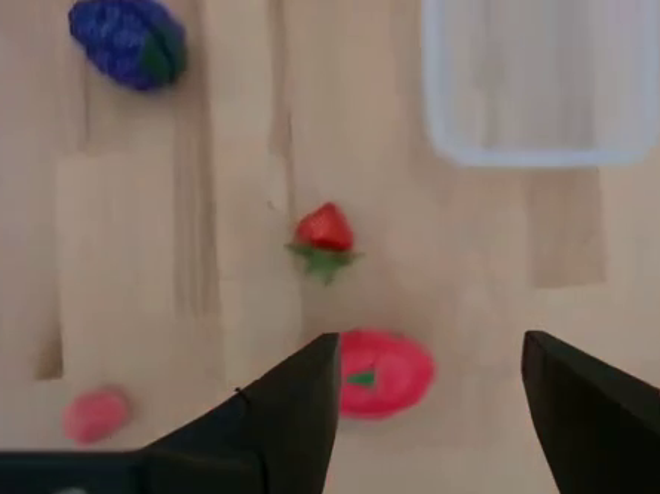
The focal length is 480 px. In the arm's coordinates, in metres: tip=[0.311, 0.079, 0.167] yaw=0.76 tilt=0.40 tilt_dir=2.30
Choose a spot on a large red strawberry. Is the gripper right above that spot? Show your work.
Large red strawberry: pixel (386, 370)
Where the gripper would land: (399, 312)
Error right in the image ≈ -0.008 m
Error up in the image ≈ -0.027 m
Image right, in the arm's axes = (cos(yaw), sin(yaw)) = (cos(0.76), sin(0.76)) = (0.725, 0.689)
Image up, in the arm's axes = (-sin(yaw), cos(yaw)) = (-0.689, 0.725)
Move = error right * image right + error up * image up = -0.008 * (0.725, 0.689) + (-0.027) * (-0.689, 0.725) = (0.013, -0.025) m
Goal = tip + move = (0.311, 0.079) + (0.013, -0.025) = (0.324, 0.054) m
Distance to move = sqrt(0.013^2 + (-0.025)^2) = 0.028 m
Lined up (within 0.02 m)? 0.028 >= 0.02, so no
